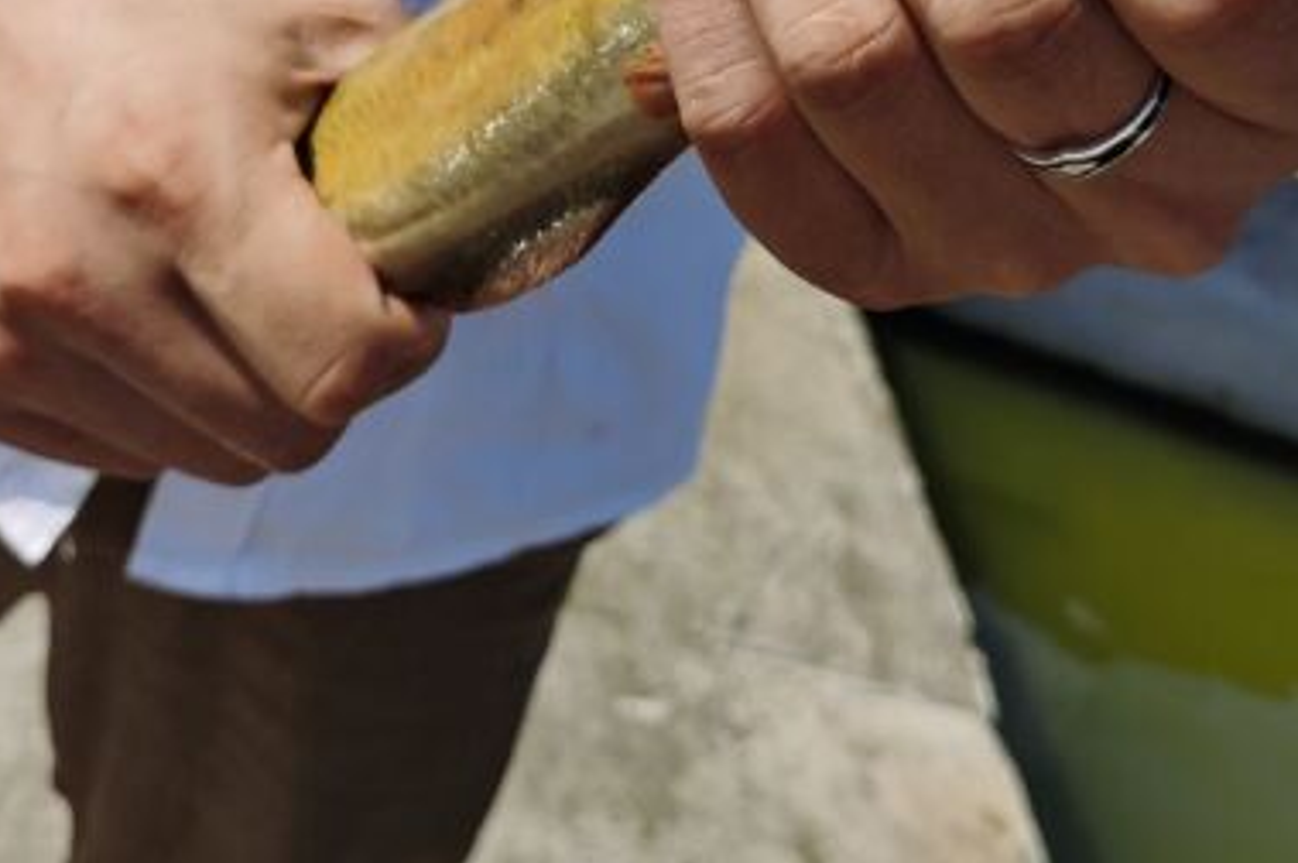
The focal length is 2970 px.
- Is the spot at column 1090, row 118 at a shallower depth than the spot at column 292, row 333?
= yes
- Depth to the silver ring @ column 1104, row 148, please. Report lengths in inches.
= 15.1
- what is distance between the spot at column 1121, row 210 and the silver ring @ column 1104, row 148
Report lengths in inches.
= 0.7
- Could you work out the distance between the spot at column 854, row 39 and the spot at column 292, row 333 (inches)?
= 4.2
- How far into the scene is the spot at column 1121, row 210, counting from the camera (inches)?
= 15.7
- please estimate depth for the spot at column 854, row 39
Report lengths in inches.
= 14.8
